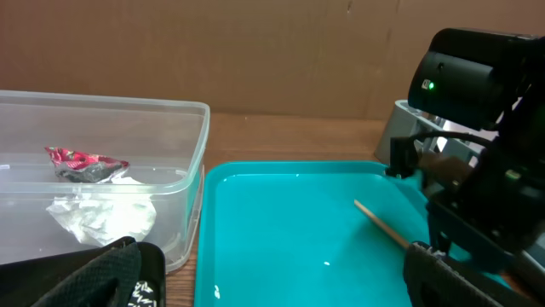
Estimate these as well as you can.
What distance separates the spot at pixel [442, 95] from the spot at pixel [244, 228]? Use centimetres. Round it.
24 centimetres

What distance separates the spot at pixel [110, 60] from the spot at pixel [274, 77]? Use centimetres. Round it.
33 centimetres

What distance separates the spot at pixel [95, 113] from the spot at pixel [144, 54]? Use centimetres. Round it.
24 centimetres

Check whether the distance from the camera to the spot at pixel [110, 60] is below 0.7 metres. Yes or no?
Yes

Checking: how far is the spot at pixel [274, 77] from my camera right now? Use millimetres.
579 millimetres

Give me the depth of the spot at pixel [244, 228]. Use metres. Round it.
0.32 metres

